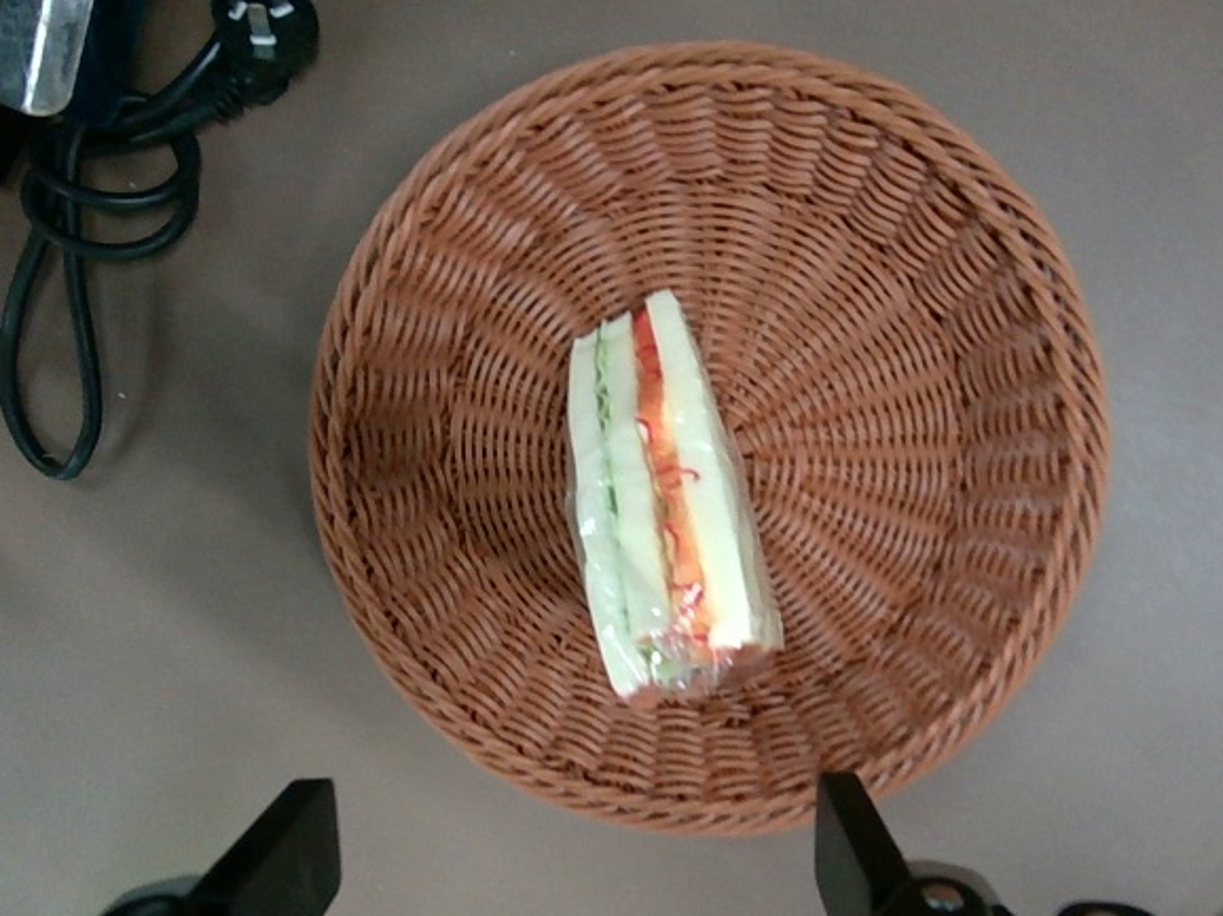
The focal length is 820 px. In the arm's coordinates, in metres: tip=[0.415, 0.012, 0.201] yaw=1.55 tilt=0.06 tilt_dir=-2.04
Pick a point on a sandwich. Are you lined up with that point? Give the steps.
Sandwich: pixel (661, 510)
Where the gripper would land: (654, 660)
Gap right in the picture: about 0.000 m
Gap up in the picture: about 0.040 m
Picture right, in the arm's axes = (cos(yaw), sin(yaw)) = (cos(1.55), sin(1.55)) = (0.021, 1.000)
Picture up, in the arm's axes = (-sin(yaw), cos(yaw)) = (-1.000, 0.021)
Move = gap right * picture right + gap up * picture up = 0.000 * (0.021, 1.000) + 0.040 * (-1.000, 0.021) = (-0.040, 0.001) m
Goal = tip + move = (0.415, 0.012) + (-0.040, 0.001) = (0.375, 0.013) m
Length of the move = sqrt((-0.040)^2 + 0.001^2) = 0.040 m
Lined up (within 0.02 m)? 0.040 >= 0.02, so no
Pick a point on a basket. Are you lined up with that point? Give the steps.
Basket: pixel (932, 254)
Where the gripper would land: (654, 660)
Gap right in the picture: about 0.099 m
Gap up in the picture: about 0.128 m
Picture right, in the arm's axes = (cos(yaw), sin(yaw)) = (cos(1.55), sin(1.55)) = (0.021, 1.000)
Picture up, in the arm's axes = (-sin(yaw), cos(yaw)) = (-1.000, 0.021)
Move = gap right * picture right + gap up * picture up = 0.099 * (0.021, 1.000) + 0.128 * (-1.000, 0.021) = (-0.126, 0.102) m
Goal = tip + move = (0.415, 0.012) + (-0.126, 0.102) = (0.289, 0.114) m
Length of the move = sqrt((-0.126)^2 + 0.102^2) = 0.162 m
Lined up (within 0.02 m)? 0.162 >= 0.02, so no
